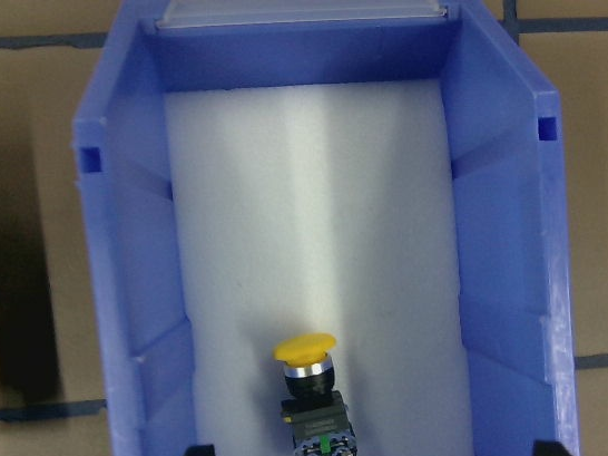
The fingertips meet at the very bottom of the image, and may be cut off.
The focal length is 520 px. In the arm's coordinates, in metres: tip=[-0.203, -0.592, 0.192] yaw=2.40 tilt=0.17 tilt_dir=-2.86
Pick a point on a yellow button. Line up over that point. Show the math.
Yellow button: at (314, 407)
Spot straight below the gripper: (333, 376)
Gap right in the image ≈ -0.011 m
Gap up in the image ≈ -0.018 m
Image right, in the arm's axes = (cos(yaw), sin(yaw)) = (cos(2.40), sin(2.40)) = (-0.737, 0.675)
Image up, in the arm's axes = (-sin(yaw), cos(yaw)) = (-0.675, -0.737)
Move = gap right × image right + gap up × image up = -0.011 × (-0.737, 0.675) + (-0.018) × (-0.675, -0.737) = (0.020, 0.006) m
Target = tip + move = (-0.203, -0.592) + (0.020, 0.006) = (-0.183, -0.586) m
Length of the move = √(0.020² + 0.006²) = 0.021 m
Lined up before moving (within 0.02 m)? 0.021 ≥ 0.02, so no
